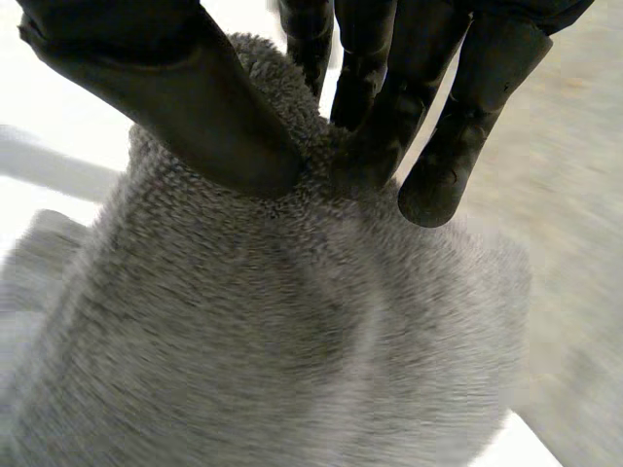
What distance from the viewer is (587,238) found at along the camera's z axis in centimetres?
51.6

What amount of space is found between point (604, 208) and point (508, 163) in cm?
14.9

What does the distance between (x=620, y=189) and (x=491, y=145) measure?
0.633 ft

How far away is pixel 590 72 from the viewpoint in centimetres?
55.7

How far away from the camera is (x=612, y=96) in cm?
53.1

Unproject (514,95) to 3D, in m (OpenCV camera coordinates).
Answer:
(0.340, -0.222, 0.627)

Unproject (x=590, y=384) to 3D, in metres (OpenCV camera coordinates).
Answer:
(0.358, 0.196, 0.481)

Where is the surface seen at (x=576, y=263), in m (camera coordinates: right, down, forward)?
(0.367, 0.045, 0.518)

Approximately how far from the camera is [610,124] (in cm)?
52.6

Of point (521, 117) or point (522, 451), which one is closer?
point (522, 451)

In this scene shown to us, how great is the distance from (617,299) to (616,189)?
14.6cm

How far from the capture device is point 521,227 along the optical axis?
1.892 ft

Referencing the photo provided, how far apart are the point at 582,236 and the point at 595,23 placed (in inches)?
12.76

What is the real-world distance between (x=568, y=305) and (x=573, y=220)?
0.119 meters

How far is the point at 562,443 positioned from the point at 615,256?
250mm

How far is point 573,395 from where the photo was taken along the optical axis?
1.608ft

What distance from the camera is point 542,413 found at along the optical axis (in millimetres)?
508

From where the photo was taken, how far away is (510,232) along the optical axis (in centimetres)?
58.6

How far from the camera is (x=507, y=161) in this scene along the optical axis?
2.010 ft
